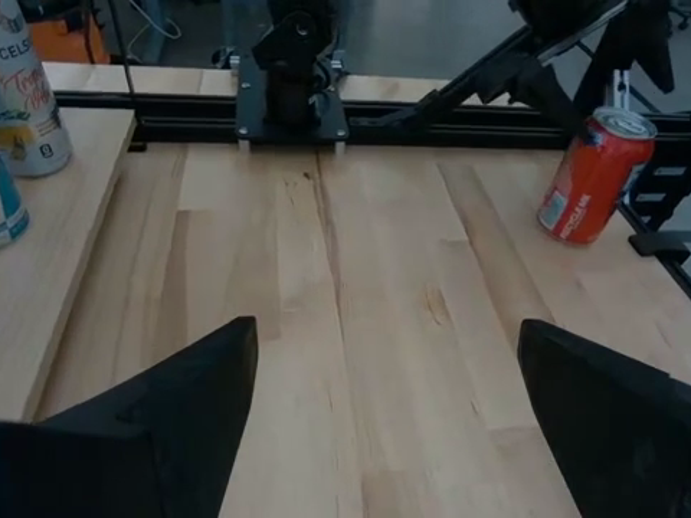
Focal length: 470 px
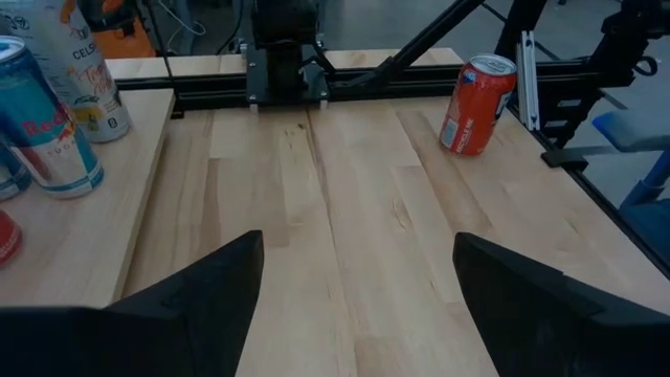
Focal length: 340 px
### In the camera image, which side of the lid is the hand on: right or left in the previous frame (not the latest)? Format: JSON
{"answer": "left"}

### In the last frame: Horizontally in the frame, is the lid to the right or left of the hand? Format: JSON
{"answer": "right"}

